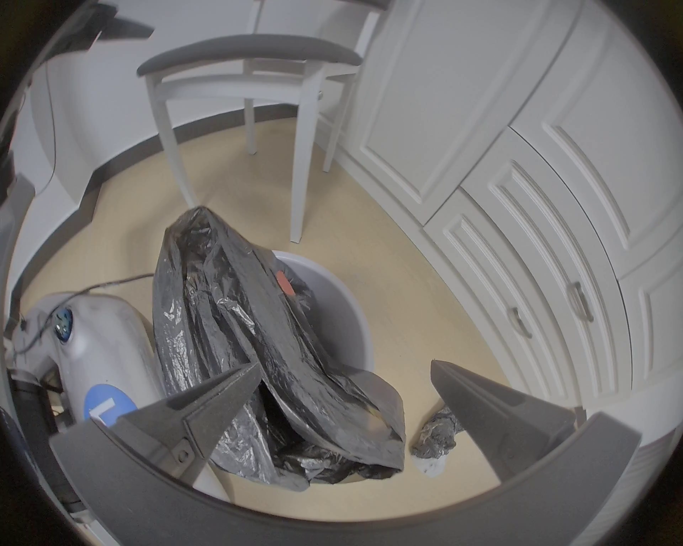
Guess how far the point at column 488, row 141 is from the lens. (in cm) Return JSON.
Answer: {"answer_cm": 27.6}
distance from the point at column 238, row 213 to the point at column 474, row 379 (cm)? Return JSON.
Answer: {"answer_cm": 62.1}
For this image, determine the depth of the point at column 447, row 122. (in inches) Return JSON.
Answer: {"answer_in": 12.7}
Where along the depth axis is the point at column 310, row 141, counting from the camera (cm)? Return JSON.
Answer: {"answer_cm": 25.9}
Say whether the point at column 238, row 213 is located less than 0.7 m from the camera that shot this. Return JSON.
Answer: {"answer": true}
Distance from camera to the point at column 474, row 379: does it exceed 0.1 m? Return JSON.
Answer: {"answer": false}
